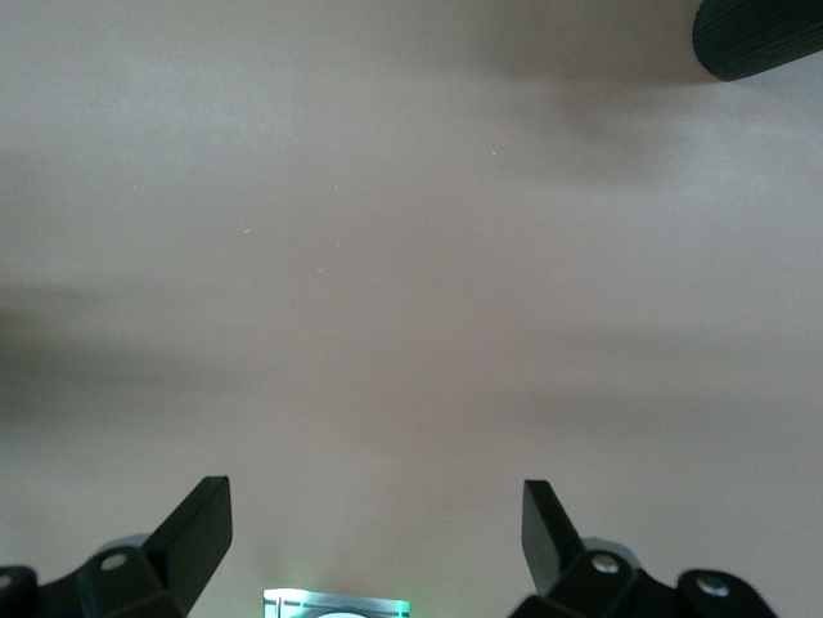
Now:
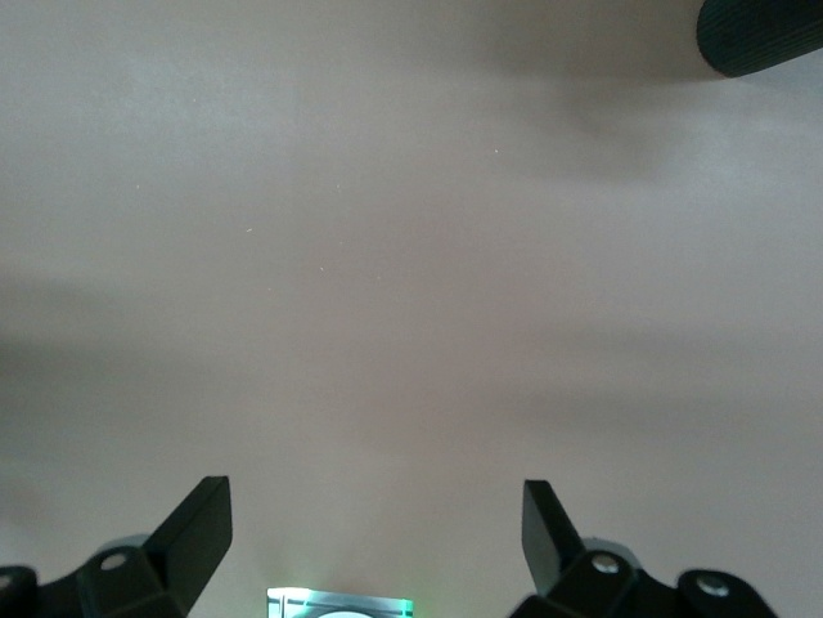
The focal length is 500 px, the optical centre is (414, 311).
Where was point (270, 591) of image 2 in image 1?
[267, 592]
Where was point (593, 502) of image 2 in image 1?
[589, 503]
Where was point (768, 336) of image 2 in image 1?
[763, 338]
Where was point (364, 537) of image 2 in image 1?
[361, 538]
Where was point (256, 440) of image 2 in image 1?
[253, 441]
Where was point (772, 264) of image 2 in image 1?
[767, 266]
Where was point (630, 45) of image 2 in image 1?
[627, 49]
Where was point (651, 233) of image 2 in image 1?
[647, 235]
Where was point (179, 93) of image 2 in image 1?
[177, 93]
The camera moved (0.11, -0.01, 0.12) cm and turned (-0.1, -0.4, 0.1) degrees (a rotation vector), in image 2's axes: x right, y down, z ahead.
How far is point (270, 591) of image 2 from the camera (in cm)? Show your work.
Same point in image 1: (267, 592)
Lens distortion: small
With the camera's turn undone = (267, 592) rotated by (0.1, 0.4, -0.1) degrees = (271, 591)
Shift in x = 271 − 270 = 1 px, too small to triangulate
Estimated depth ≈ 66.9 cm
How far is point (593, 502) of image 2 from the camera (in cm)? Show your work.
Same point in image 1: (589, 503)
Lens distortion: small
With the camera's turn undone = (589, 503) rotated by (0.1, 0.4, -0.1) degrees = (593, 502)
Shift in x = 593 − 593 = 0 px, too small to triangulate
Estimated depth ≈ 62.2 cm
